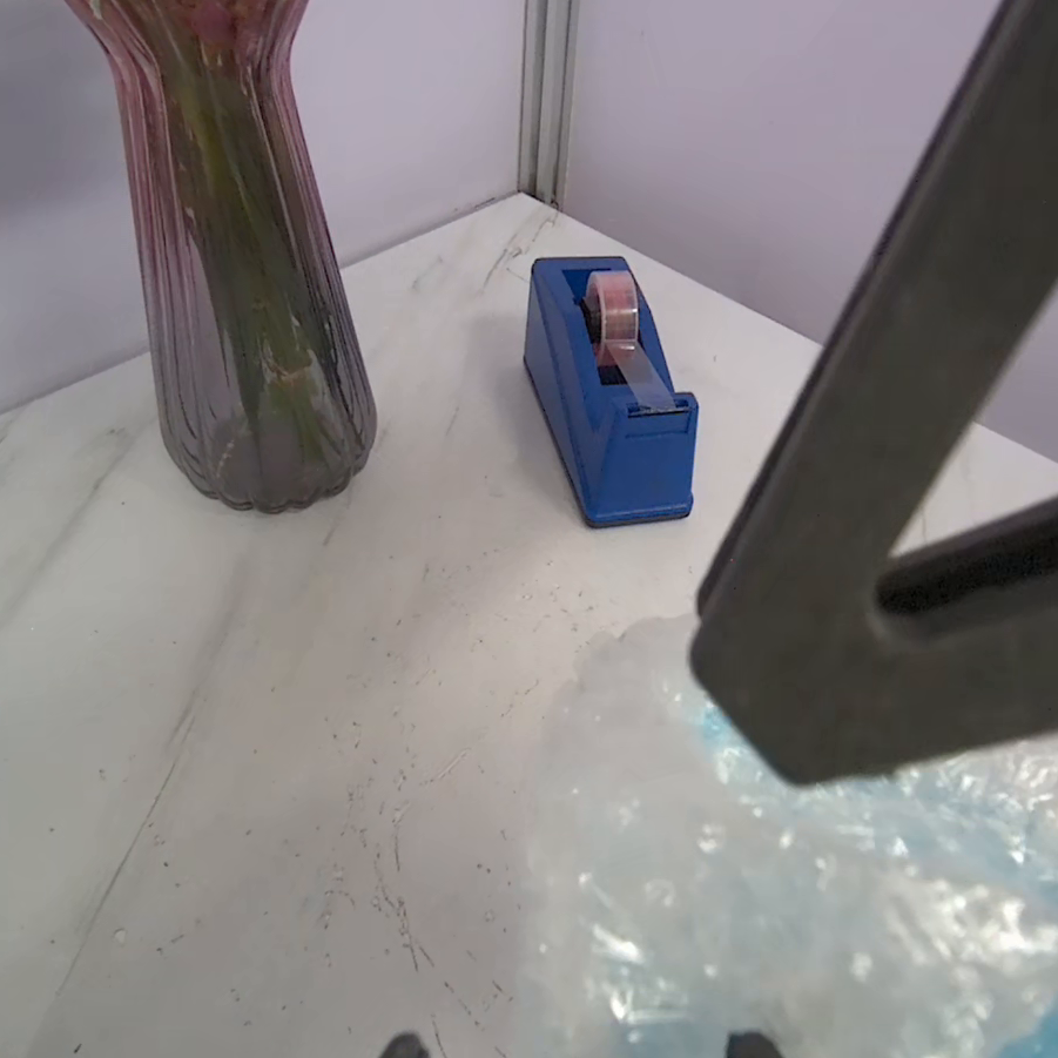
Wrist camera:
From the camera's angle, does the purple vase at [190, 17] head right if it's pushed at the blue tape dispenser at [621, 423]?
a: yes
b: no
a
Which sideways nudge to the purple vase at [190, 17] is the risky one with the blue tape dispenser at [621, 423] nearby, right or left from the camera's view?
a: left
b: right
b
If they were exactly equal in size, which would fill less of the frame: the blue tape dispenser at [621, 423] or the purple vase at [190, 17]?
a: the purple vase
b: the blue tape dispenser
b
